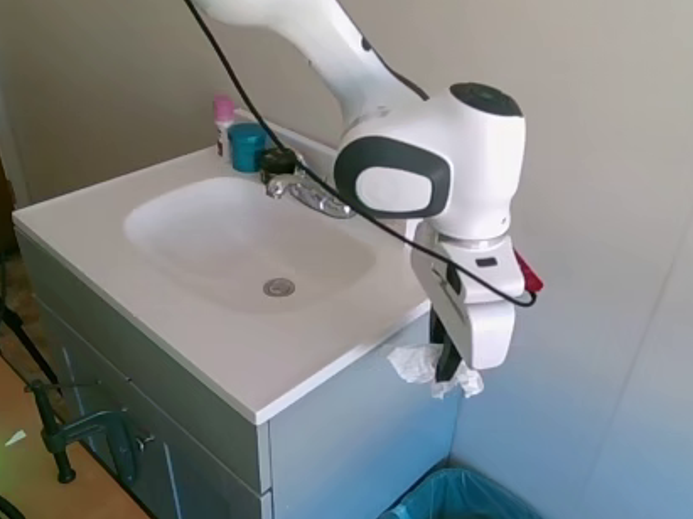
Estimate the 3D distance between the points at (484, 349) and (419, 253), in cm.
17.3
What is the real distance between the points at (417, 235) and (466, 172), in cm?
18.4
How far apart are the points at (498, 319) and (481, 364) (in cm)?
5.2
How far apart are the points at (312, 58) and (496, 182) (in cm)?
22.2
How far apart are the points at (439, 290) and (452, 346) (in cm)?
6.6
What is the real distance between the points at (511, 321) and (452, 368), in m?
0.149
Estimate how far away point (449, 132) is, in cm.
58.6
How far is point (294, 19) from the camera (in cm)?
60.9
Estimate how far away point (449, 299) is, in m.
0.697
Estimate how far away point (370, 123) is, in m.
0.610
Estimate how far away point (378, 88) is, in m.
0.676
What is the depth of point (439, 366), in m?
0.771
